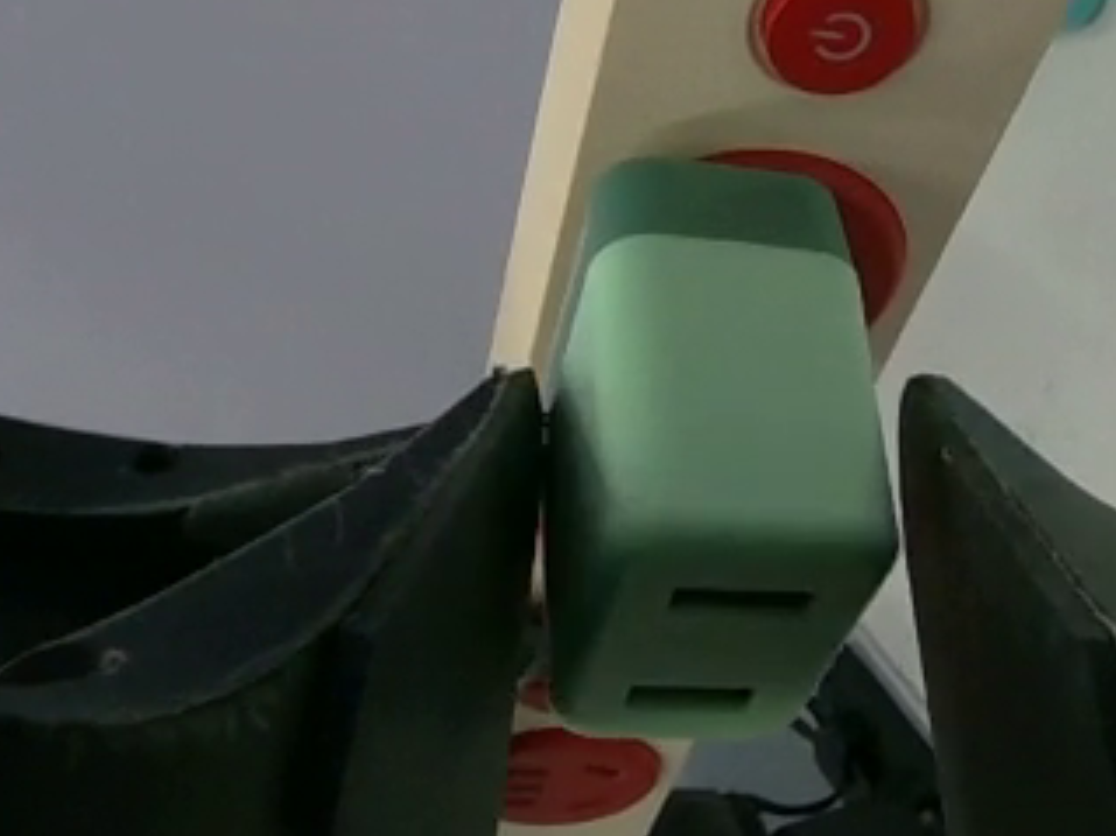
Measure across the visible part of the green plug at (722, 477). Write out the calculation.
True size ≈ 5.7 cm
Endpoints: (722, 166), (722, 736)
Size in the image = 736 - 166 = 570 px
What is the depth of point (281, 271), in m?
0.64
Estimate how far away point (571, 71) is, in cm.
14.1
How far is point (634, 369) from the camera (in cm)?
12.2
